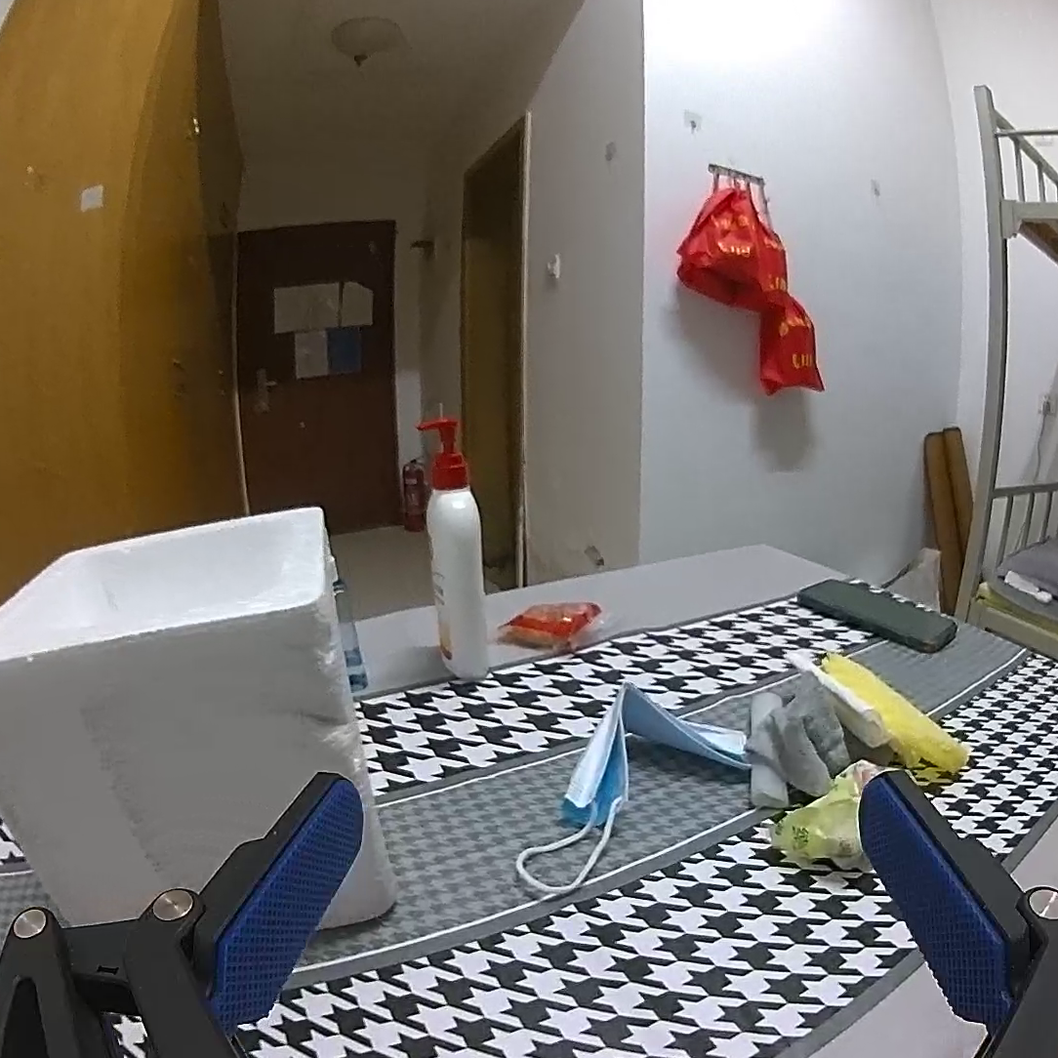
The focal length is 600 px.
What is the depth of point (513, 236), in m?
2.187
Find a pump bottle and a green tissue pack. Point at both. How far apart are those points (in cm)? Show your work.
Pump bottle: at (456, 566), depth: about 42.9 cm
Green tissue pack: at (820, 820), depth: about 27.4 cm
Gap in the image plane: about 25.5 cm
Depth gap = 42.9 - 27.4 = 15.5 cm
Distance = sqrt(gap in the image plane^2 + depth gap^2) = sqrt(25.5^2 + 15.5^2) = 29.8 cm
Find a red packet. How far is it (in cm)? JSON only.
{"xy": [553, 623], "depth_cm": 51.7}
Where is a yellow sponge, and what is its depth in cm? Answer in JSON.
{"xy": [893, 717], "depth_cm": 34.1}
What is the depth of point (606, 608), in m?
0.596
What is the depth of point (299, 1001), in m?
0.191
